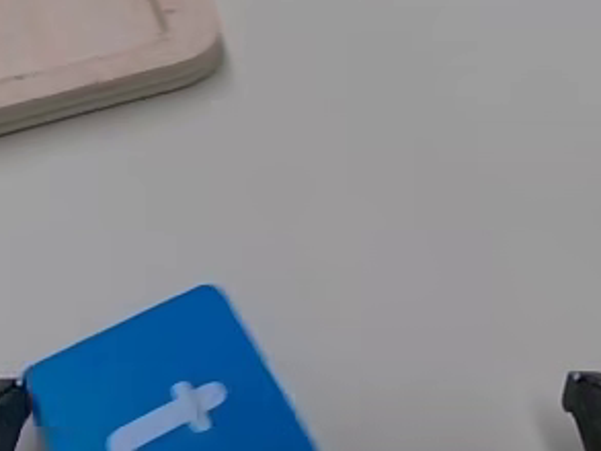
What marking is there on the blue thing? It has a white shape that looks like a sword or a cross.
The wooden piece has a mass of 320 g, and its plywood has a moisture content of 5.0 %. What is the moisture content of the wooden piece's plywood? The plywood's moisture content is 5.0 %.
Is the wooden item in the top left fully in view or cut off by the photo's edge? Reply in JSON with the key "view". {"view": "cut off"}
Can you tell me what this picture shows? A blue item with rounded corners and a pale wooden board or tray lie on a plain light grey surface, with dark gripper tips at the lower edges.
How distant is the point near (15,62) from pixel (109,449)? 7.2 centimeters
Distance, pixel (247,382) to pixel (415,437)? 2.6 centimeters
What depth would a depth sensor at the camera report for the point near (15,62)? 13.5 centimeters
